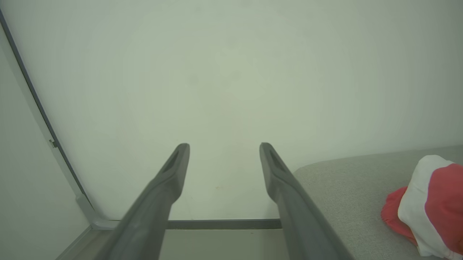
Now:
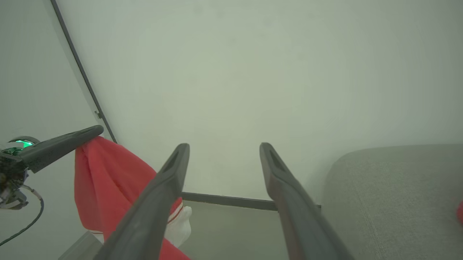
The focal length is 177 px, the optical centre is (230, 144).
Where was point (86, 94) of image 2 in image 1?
[40, 122]
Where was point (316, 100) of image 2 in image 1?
[270, 123]
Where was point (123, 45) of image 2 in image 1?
[82, 74]
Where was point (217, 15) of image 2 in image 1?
[176, 50]
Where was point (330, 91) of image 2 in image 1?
[280, 115]
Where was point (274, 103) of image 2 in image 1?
[234, 127]
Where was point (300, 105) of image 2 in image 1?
[257, 127]
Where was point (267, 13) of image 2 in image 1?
[221, 49]
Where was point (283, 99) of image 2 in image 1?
[241, 122]
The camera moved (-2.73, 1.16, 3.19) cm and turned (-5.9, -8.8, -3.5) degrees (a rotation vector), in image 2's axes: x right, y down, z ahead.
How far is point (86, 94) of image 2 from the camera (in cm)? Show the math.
Same point in image 1: (40, 122)
Lens distortion: too large to triangulate
Estimated depth ≈ 74.5 cm
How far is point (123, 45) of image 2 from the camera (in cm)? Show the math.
Same point in image 1: (82, 74)
Lens distortion: small
Corrected for the turn = (82, 74) rotated by (5.9, 8.8, 3.5) degrees = (122, 53)
Parallax in y = 53 - 45 = 8 px, too small to triangulate
Estimated depth ≈ 61.4 cm
